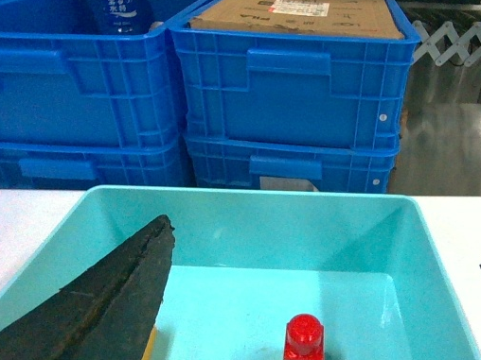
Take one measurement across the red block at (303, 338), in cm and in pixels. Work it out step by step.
Physical size ~ 2.9 cm
Opposite edges: (285, 338), (324, 338)
Size in pixels = 324 - 285 = 39 px
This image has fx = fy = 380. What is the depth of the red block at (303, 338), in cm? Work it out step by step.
Distance from the camera = focal length * physical size / size in pixels = 380 * 2.9 / 39 = 28.3 cm
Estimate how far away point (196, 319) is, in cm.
35.3
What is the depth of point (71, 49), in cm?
44.5
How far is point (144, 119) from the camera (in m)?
0.50
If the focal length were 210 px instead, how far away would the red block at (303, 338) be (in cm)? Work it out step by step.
Distance from the camera = focal length * physical size / size in pixels = 210 * 2.9 / 39 = 15.6 cm
